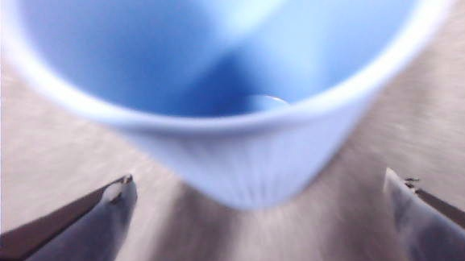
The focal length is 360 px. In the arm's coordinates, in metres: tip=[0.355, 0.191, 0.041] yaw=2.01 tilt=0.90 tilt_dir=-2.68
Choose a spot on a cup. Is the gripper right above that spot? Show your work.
Cup: at (242, 83)
Spot straight below the gripper: (264, 191)
Gap right in the image: about -0.011 m
Gap up in the image: about 0.050 m
Image right, in the arm's axes = (cos(yaw), sin(yaw)) = (cos(2.01), sin(2.01)) = (-0.425, 0.905)
Image up, in the arm's axes = (-sin(yaw), cos(yaw)) = (-0.905, -0.425)
Move = gap right * image right + gap up * image up = -0.011 * (-0.425, 0.905) + 0.050 * (-0.905, -0.425) = (-0.041, -0.031) m
New position = tip + move = (0.355, 0.191) + (-0.041, -0.031) = (0.314, 0.160) m
Length of the move = sqrt((-0.041)^2 + (-0.031)^2) = 0.051 m
Lined up (within 0.02 m)? 0.051 >= 0.02, so no
